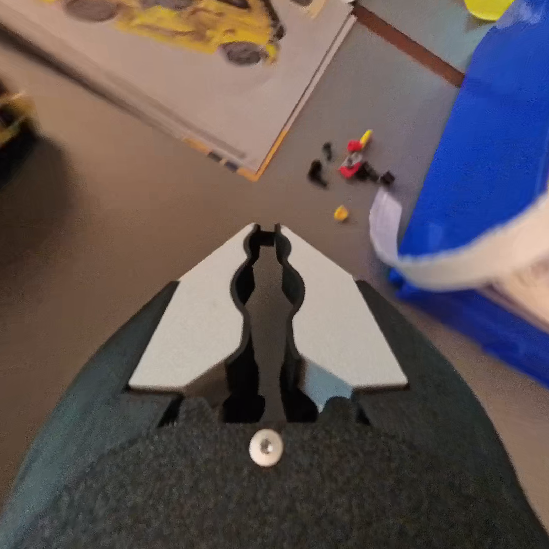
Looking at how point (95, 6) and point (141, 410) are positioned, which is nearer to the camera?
point (141, 410)

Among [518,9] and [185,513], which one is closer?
[185,513]

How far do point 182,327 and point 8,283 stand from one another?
130 millimetres

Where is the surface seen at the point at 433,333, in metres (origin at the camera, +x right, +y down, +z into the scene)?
(0.106, 0.039, 0.191)

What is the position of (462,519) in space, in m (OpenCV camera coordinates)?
(0.028, 0.036, 0.045)

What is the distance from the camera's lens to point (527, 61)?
0.149 meters

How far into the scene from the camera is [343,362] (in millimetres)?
71

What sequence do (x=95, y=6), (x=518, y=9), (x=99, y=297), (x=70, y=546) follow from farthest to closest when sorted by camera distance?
(x=518, y=9) > (x=95, y=6) > (x=99, y=297) > (x=70, y=546)

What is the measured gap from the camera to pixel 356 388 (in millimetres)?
65

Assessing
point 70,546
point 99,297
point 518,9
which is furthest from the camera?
point 518,9

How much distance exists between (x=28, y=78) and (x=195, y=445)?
235 mm

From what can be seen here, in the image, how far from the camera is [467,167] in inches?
6.14

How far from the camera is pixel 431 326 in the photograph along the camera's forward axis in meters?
0.192

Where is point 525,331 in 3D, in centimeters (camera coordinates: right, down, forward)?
(12.8, 2.9, 14.6)

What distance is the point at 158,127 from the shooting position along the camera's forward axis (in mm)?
176

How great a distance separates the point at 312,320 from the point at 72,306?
0.136 meters

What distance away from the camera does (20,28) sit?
15.7 cm

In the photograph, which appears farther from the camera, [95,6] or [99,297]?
[95,6]

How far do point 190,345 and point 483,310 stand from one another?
144 mm

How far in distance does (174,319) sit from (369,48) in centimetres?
28.2

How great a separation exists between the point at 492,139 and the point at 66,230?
0.238 m

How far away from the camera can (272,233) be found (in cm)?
17.1

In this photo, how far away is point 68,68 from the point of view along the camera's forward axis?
0.166 metres
